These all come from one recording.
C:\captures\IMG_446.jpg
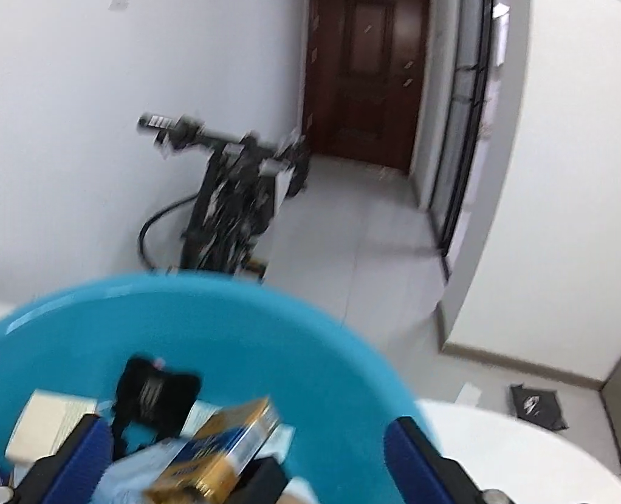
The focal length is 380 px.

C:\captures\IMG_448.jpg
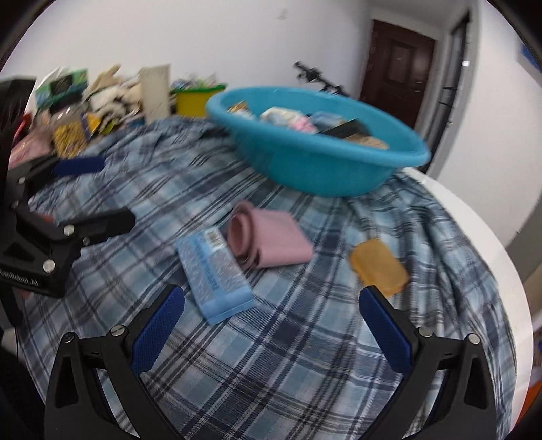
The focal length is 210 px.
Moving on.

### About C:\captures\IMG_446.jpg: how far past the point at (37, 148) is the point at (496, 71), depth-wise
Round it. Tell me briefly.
by 105 cm

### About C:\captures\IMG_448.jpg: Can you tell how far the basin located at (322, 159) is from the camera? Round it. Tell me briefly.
Around 19 cm.

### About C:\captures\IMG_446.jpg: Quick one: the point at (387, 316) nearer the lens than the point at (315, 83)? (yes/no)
yes

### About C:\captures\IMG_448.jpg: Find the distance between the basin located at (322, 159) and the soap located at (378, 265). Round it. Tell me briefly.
Approximately 12 cm.

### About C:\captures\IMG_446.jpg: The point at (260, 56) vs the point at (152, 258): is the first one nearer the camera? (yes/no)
no

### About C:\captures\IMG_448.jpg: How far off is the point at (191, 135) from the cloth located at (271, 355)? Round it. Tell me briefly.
Straight line: 39 cm.

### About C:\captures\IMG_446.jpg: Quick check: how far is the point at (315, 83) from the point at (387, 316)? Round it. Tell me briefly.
Straight line: 278 cm.

